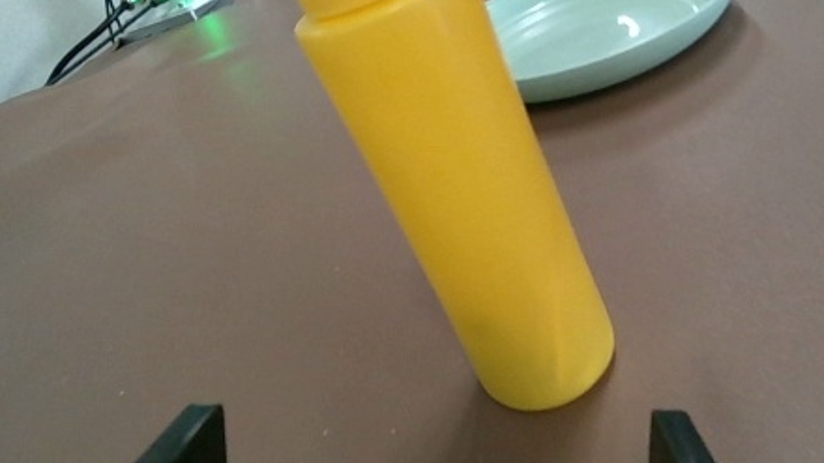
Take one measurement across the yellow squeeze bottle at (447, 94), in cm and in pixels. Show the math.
Real size ≈ 4.2 cm
Edges: (357, 143), (504, 65)
Size in pixels = √((504 - 357)² + (143 - 65)²) = 166 px
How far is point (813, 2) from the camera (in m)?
0.404
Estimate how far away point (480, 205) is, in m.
0.188
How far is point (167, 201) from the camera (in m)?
0.494
